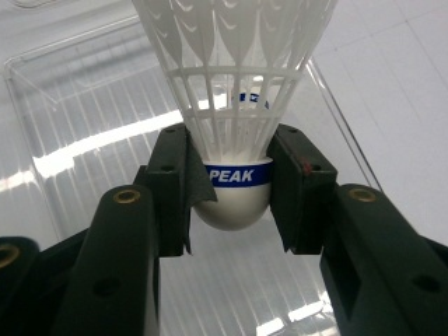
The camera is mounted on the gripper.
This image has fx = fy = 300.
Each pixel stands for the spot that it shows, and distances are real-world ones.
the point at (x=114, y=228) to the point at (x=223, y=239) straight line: 6.6in
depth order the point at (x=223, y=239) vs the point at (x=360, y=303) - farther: the point at (x=223, y=239)
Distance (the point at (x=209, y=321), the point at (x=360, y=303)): 6.2in
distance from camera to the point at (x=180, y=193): 3.1in
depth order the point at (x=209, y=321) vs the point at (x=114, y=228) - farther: the point at (x=209, y=321)
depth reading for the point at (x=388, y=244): 2.5in
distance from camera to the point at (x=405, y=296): 2.1in
